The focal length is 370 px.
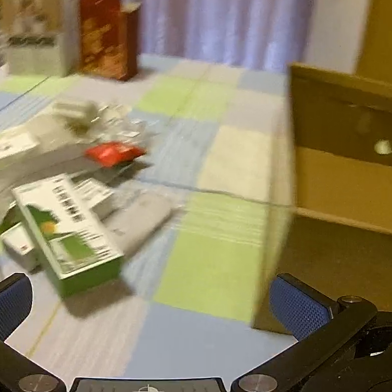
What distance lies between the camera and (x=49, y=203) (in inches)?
12.33

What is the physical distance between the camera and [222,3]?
4.735 ft

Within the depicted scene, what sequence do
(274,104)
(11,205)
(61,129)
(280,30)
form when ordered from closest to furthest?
(11,205) → (61,129) → (274,104) → (280,30)

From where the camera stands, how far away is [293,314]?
114 mm

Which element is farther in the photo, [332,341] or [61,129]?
[61,129]

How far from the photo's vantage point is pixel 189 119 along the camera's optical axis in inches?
22.59

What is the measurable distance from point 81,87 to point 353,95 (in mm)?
460

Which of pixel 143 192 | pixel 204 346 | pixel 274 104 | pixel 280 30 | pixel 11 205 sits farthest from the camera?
pixel 280 30

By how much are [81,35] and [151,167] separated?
1.152 feet

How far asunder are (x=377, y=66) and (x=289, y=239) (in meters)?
0.67

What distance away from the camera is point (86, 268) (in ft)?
0.90

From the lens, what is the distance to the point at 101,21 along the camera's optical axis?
1.973 ft

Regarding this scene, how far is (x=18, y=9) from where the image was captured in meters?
0.58

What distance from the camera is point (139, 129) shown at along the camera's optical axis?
49.2cm

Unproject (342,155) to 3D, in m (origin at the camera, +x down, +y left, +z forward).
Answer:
(-0.059, -0.221, 0.532)

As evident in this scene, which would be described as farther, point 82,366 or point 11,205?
point 11,205

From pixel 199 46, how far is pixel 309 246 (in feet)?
5.00

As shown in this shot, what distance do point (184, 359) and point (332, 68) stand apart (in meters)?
0.91

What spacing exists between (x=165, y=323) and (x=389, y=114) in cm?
41.3

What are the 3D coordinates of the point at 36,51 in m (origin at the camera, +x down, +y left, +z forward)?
(-0.276, 0.297, 0.631)

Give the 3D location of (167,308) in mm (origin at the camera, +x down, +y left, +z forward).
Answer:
(95, 23, 309)

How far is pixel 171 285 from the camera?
328 millimetres

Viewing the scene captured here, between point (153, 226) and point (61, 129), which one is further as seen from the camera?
point (61, 129)
